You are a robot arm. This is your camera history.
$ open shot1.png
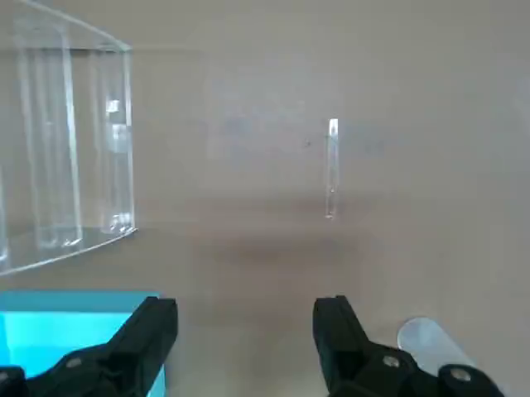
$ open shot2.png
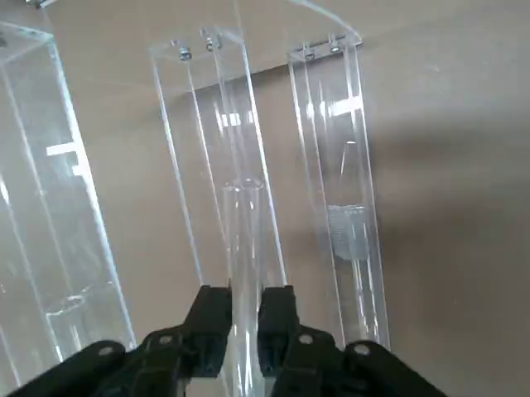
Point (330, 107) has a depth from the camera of 0.255 m.
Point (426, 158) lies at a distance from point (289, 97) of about 0.117 m.
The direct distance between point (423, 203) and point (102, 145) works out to 0.338 m.
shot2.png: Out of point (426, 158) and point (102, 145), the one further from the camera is point (102, 145).
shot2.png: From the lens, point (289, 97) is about 0.266 m away.
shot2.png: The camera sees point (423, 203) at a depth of 0.243 m.
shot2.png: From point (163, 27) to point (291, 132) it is 0.160 m.
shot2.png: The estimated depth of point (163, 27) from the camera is 0.299 m.
